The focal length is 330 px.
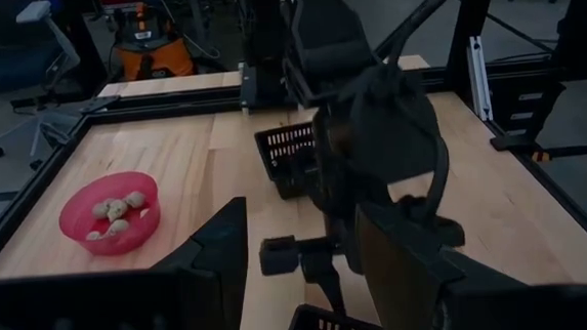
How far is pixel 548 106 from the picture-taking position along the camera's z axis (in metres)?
0.693

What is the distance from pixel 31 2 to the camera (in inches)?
73.13

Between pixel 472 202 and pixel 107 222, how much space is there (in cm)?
48.4

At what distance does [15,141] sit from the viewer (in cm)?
215.3

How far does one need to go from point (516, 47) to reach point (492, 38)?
251 millimetres

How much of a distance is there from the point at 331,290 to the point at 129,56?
2.431 meters

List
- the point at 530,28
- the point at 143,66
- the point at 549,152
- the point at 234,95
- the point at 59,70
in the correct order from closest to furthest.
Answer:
the point at 234,95 → the point at 549,152 → the point at 59,70 → the point at 143,66 → the point at 530,28

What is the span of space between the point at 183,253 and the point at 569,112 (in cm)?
263.8

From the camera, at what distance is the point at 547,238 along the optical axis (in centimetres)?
38.8

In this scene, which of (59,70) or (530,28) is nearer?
(59,70)

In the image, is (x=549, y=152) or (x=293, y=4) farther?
(x=549, y=152)

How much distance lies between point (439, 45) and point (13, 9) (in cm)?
290.4

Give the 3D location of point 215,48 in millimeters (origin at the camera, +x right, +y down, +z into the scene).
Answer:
(-693, -1032, 2917)

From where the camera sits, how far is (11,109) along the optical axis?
2.507 meters

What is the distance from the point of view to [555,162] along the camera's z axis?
1.703 meters

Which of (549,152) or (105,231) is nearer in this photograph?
(105,231)

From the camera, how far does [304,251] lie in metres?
0.292

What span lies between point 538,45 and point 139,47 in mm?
3077

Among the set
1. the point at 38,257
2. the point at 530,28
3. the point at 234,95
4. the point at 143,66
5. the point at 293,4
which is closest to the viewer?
the point at 293,4

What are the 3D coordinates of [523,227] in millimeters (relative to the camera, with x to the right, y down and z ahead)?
(279, 75, 402)

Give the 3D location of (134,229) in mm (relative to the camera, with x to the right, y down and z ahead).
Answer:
(-195, 79, 404)

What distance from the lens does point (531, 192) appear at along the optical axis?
1.458ft

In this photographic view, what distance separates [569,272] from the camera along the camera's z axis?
1.161ft
